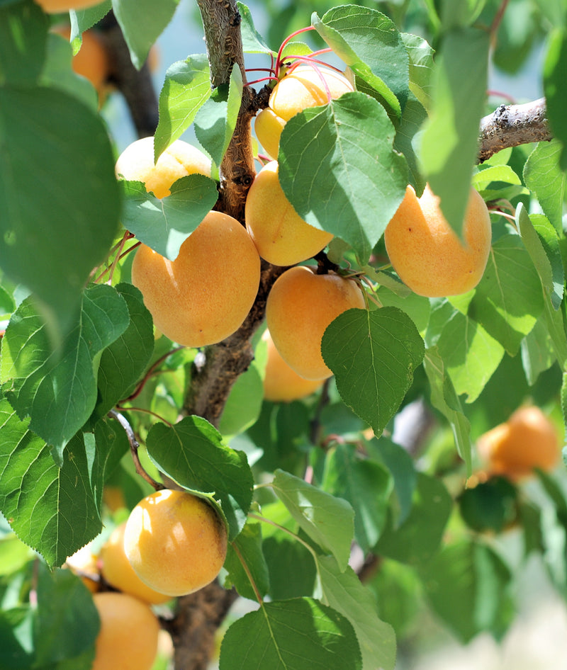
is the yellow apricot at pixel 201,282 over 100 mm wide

nope

